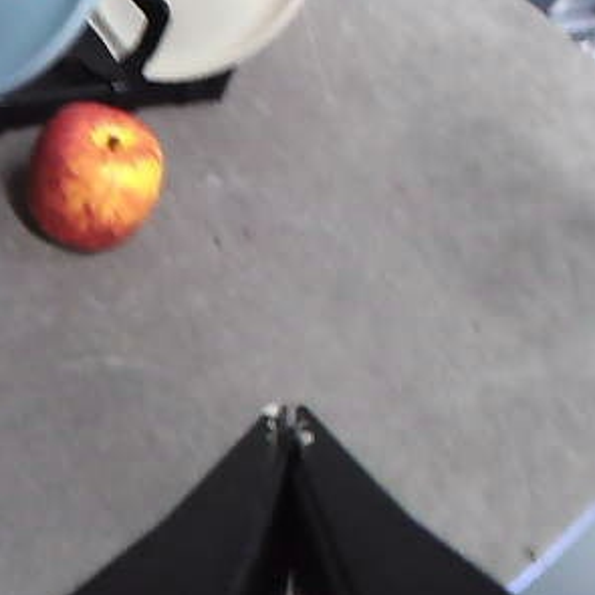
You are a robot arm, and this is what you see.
If you stood in front of the camera looking at it, would the apple be on your right? yes
Suppose the planner flips the frame vertically. Which side, left or right, holds the apple? left
